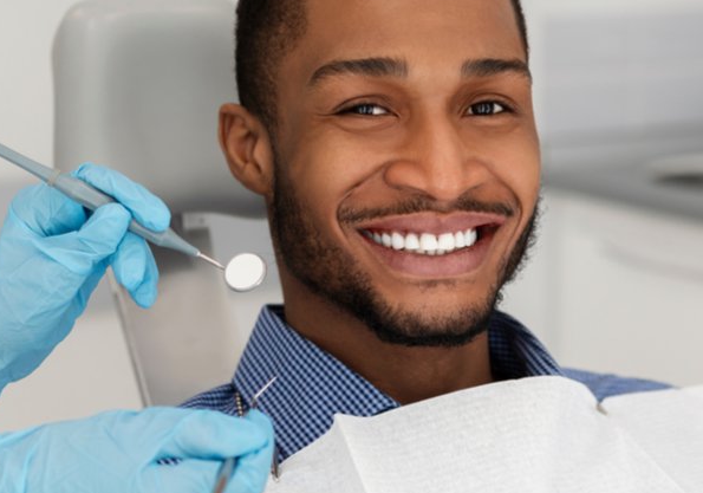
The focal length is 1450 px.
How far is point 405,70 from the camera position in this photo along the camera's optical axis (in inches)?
56.1

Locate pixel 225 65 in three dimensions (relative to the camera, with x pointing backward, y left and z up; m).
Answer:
(-1.66, 0.14, 0.21)

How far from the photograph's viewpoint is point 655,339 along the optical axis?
2.86m

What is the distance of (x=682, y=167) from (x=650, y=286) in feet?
1.15

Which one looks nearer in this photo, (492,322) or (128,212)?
(128,212)

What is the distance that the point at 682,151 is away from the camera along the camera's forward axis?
3.20 m

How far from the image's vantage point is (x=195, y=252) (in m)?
1.18

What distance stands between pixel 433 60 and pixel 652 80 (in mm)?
1830

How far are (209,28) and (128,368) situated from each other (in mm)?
595

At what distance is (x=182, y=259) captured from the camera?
67.1 inches

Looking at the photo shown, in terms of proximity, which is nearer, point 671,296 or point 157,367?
point 157,367

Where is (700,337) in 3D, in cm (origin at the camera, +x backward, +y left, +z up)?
(-275, -66, -17)

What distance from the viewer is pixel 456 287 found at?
1428 millimetres

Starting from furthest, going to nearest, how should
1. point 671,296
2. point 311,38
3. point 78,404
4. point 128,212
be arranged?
point 671,296, point 78,404, point 311,38, point 128,212

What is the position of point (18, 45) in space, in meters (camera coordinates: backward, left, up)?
(-2.09, 0.48, 0.29)

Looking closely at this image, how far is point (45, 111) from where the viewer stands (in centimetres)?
208

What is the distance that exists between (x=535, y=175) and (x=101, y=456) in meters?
0.62

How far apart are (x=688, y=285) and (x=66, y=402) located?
4.22 ft

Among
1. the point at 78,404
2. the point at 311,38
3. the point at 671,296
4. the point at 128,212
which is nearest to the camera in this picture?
the point at 128,212

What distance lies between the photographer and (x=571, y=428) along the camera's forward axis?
1.38 meters

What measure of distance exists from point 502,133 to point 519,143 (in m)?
0.02

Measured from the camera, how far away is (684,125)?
3232 mm

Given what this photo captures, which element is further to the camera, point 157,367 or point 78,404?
point 78,404
